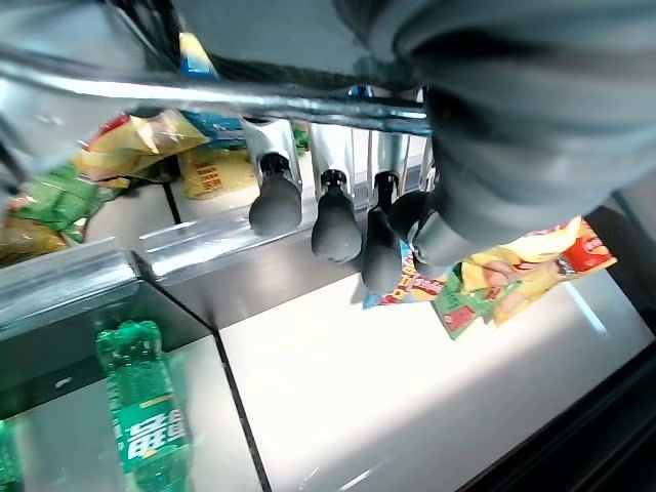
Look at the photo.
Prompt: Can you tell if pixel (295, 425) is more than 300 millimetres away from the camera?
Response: Yes

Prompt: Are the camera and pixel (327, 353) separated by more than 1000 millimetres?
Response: No

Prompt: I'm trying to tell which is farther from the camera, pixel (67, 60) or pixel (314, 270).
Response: Pixel (314, 270)

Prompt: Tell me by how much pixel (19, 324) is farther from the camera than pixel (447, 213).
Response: Roughly 165 millimetres

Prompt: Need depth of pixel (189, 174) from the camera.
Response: Roughly 556 millimetres

